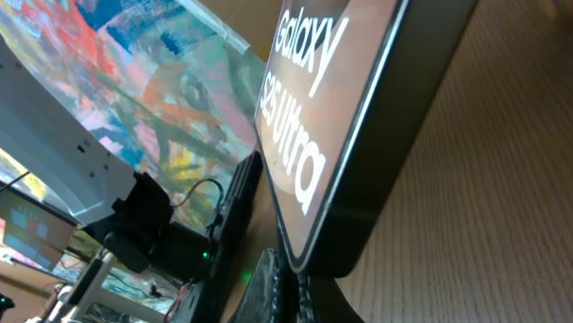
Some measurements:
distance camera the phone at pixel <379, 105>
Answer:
The depth is 3.3 centimeters.
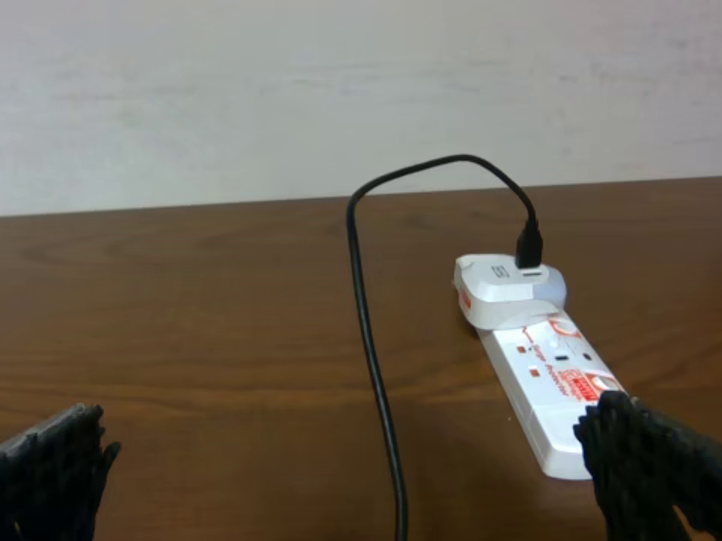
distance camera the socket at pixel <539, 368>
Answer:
The depth is 31.8 centimeters.
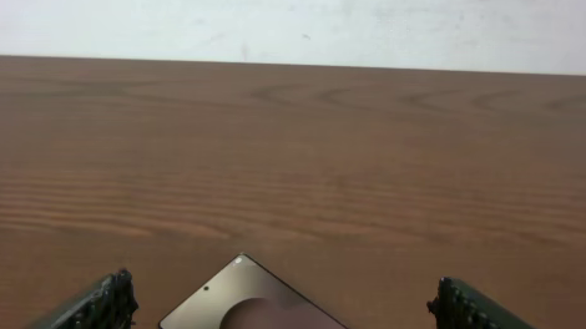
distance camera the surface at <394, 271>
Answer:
The depth is 30.2 centimeters.
